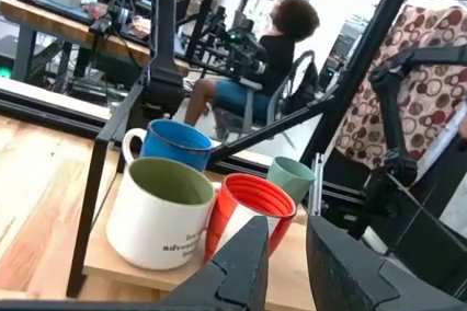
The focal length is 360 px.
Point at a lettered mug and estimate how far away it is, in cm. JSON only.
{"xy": [162, 207], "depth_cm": 33.8}
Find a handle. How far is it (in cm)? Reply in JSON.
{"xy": [136, 133], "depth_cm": 47.5}
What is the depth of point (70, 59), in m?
2.497
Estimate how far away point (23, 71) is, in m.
1.562
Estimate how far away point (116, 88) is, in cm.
268.2
